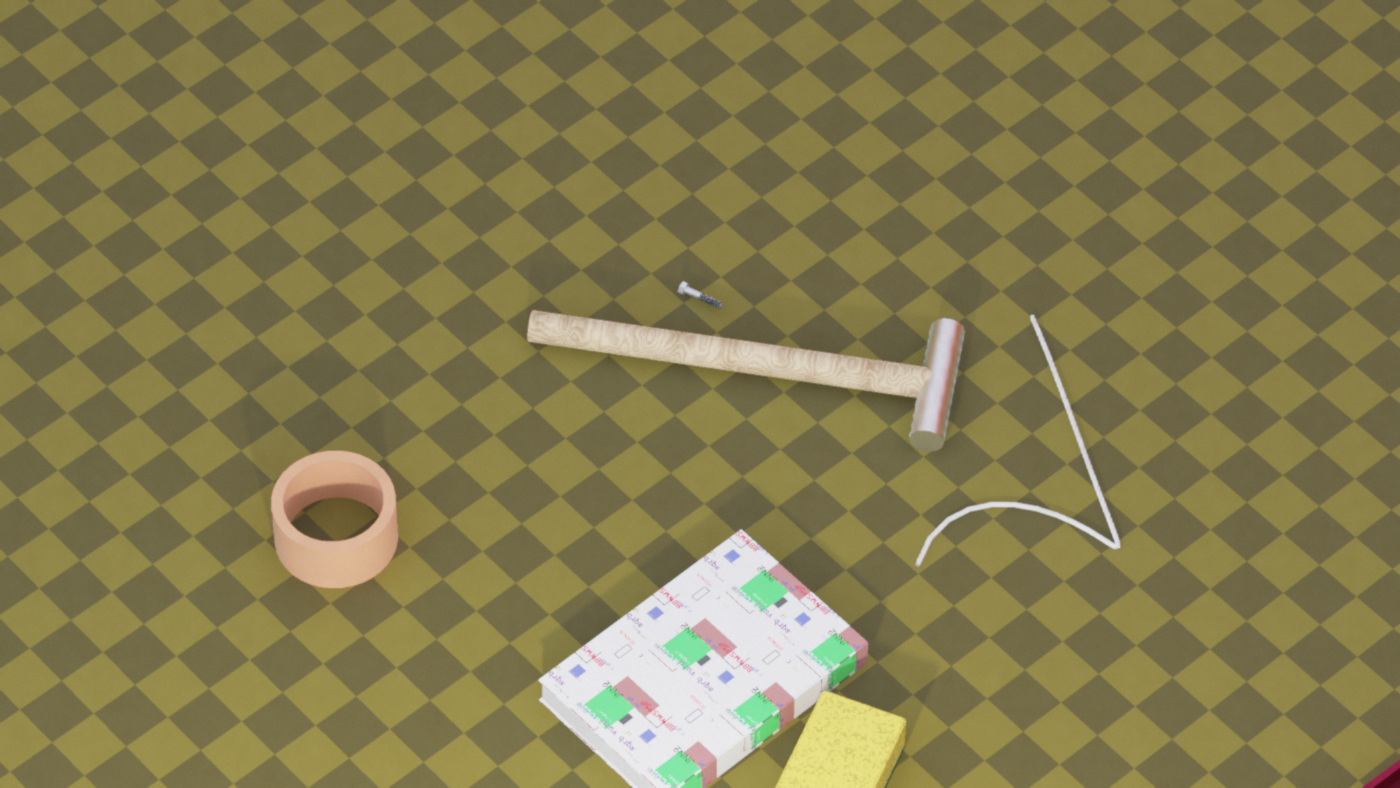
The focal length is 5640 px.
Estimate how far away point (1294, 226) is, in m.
4.473
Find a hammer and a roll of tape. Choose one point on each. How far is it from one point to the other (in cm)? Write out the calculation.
Hammer: at (781, 362), depth ~ 435.9 cm
Roll of tape: at (332, 483), depth ~ 429.3 cm
Offset in the image plane ~ 35.5 cm
Depth offset = 435.9 - 429.3 = 6.6 cm
Straight-line distance = sqrt(offset in the image plane**2 + depth offset**2) = sqrt(35.5**2 + 6.6**2) = 36.1 cm
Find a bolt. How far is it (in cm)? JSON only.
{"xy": [698, 295], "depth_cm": 441.9}
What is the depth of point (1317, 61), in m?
4.576
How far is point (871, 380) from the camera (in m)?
4.353
